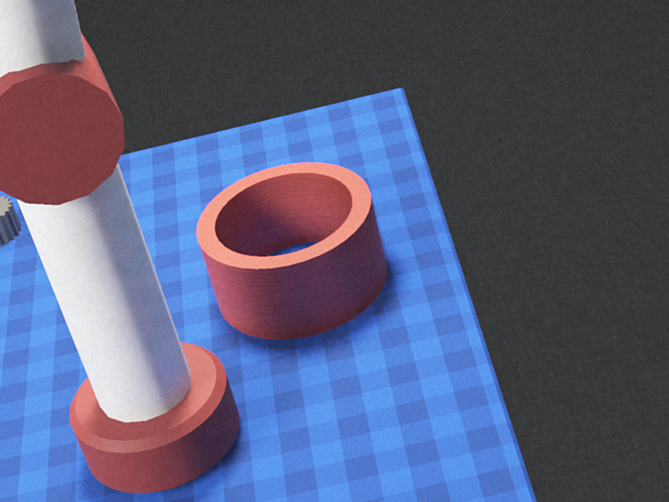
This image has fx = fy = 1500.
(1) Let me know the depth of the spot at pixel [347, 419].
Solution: Roughly 73.2 cm.
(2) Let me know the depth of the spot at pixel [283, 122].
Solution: Roughly 97.3 cm.
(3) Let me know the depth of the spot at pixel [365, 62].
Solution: Roughly 260.9 cm.
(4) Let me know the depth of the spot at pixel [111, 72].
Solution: Roughly 277.6 cm.
